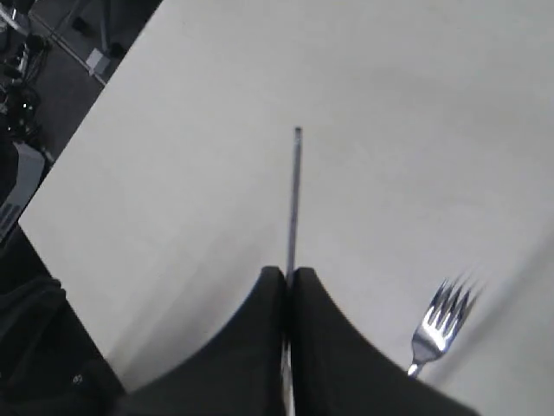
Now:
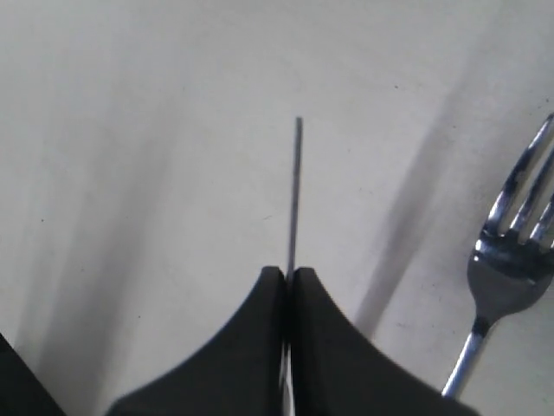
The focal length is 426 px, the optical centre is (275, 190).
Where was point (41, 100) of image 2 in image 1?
[182, 202]
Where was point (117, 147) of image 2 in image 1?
[228, 240]
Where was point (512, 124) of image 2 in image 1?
[438, 274]
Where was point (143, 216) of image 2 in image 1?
[235, 283]
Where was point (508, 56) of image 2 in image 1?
[440, 245]
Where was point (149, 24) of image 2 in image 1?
[266, 181]
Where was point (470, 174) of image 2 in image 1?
[419, 293]
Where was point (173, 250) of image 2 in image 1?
hidden
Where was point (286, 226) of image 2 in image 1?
hidden
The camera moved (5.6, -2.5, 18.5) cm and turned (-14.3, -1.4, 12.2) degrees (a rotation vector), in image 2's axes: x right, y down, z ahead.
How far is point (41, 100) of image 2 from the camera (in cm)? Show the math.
Match in image 1: (182, 202)
Lens distortion: small
With the camera's turn undone = (182, 202) rotated by (14.3, 1.4, -12.2) degrees = (184, 114)
Parallax in x = 184 − 41 = 143 px
Pixels from centre = 184 − 275 = -91 px
Depth = (focal length × move right − pixels from centre × move ahead) / parallax = (426 × 5.6 − (-91) × 18.5) / 143 = (2385.6 − (-1683.5)) / 143 = 4069.1 / 143 = 28.5 cm
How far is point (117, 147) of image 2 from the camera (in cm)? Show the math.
Match in image 1: (228, 240)
Lens distortion: small
With the camera's turn undone = (228, 240) rotated by (14.3, 1.4, -12.2) degrees = (239, 142)
Parallax in x = 239 − 117 = 122 px
Pixels from centre = 239 − 275 = -36 px
Depth = (focal length × move right − pixels from centre × move ahead) / parallax = (426 × 5.6 − (-36) × 18.5) / 122 = (2385.6 − (-666)) / 122 = 3051.6 / 122 = 25.0 cm
